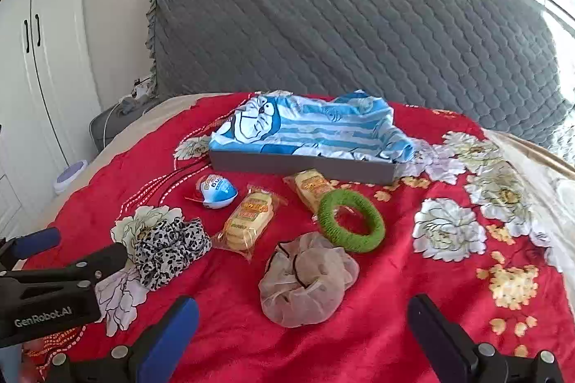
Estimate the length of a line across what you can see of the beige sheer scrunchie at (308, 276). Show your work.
True size: about 7.2 cm
Edges: (269, 259), (338, 305)
Apparent size = sqrt((338 - 269)^2 + (305 - 259)^2) = 83 px
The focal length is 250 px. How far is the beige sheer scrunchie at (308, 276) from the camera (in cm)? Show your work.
Depth = focal length * true size / apparent size = 250 * 7.2 / 83 = 21.7 cm
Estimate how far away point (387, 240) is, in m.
0.269
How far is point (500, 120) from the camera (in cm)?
60.8
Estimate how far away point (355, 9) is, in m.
0.526
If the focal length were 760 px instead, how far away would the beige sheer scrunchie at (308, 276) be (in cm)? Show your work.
Depth = focal length * true size / apparent size = 760 * 7.2 / 83 = 65.9 cm
